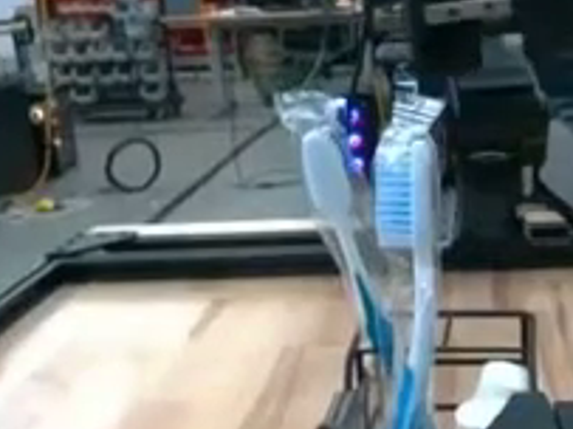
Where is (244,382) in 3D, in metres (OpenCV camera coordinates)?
(-0.025, 0.108, 0.598)

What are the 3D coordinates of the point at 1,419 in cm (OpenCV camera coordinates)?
(-17.1, 12.6, 59.5)

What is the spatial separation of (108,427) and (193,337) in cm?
12.8

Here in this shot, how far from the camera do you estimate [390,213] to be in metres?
0.280

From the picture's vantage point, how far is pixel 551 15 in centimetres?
45.3

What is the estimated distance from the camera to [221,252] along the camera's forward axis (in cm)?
80.4

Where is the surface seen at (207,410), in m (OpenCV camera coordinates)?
(-0.046, 0.119, 0.566)

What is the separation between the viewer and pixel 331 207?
286 mm

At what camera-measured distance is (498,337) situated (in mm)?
607

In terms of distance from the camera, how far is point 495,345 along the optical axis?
0.593 metres

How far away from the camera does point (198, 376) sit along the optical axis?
616mm

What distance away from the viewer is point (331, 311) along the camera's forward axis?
69.5 cm

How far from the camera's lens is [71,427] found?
570 mm
